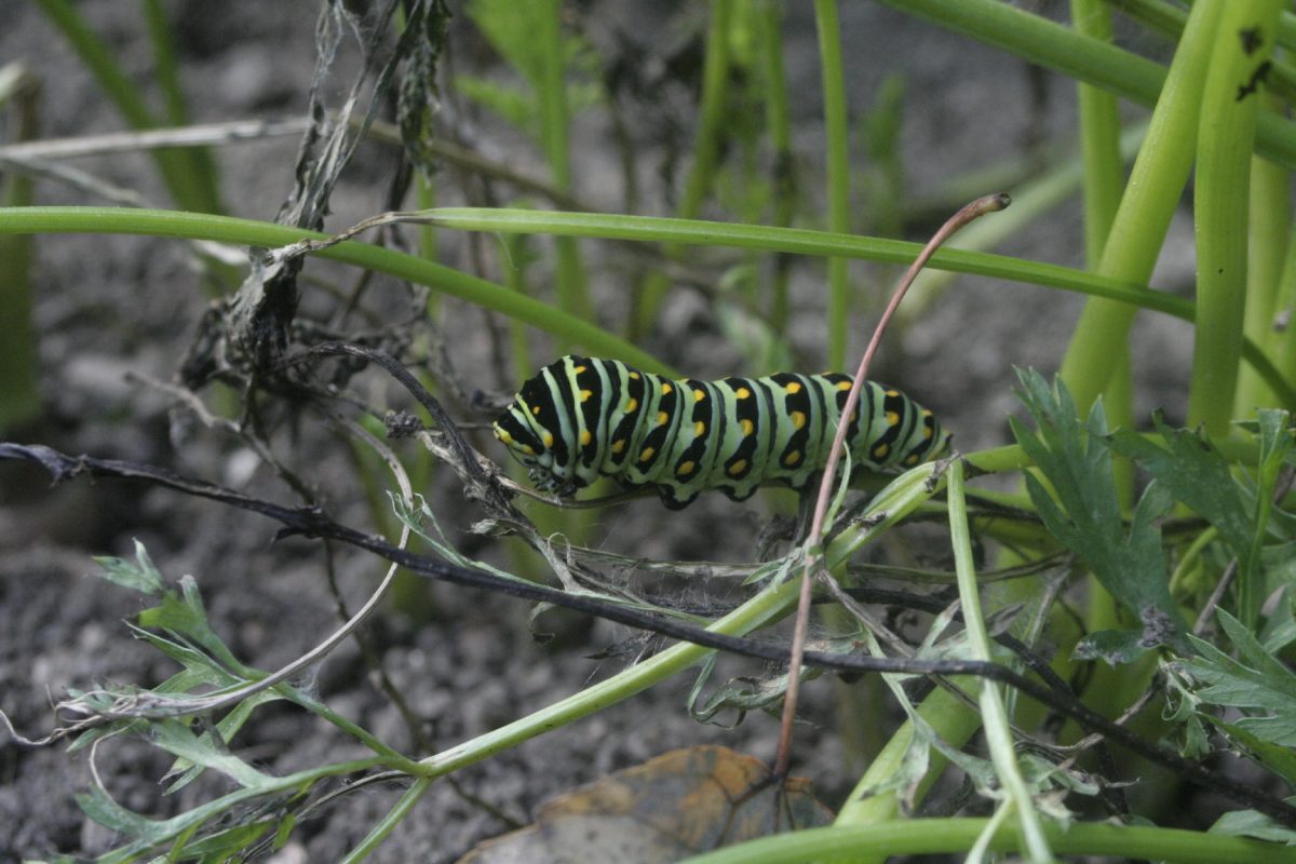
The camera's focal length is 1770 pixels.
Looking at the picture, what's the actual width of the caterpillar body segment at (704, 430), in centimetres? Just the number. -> 1.1
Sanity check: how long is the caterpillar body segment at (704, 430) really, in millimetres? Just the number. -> 42
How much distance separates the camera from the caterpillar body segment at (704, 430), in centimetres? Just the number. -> 16.3
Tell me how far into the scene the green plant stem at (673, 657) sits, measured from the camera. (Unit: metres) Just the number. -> 0.143
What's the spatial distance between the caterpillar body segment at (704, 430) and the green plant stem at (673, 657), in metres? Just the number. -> 0.028
